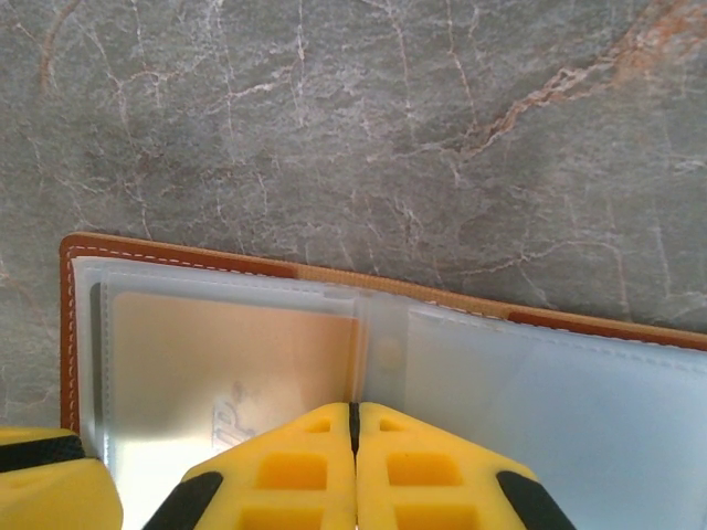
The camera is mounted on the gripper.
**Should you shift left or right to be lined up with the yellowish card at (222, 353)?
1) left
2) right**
1)

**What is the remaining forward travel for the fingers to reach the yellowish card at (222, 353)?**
0.8 centimeters

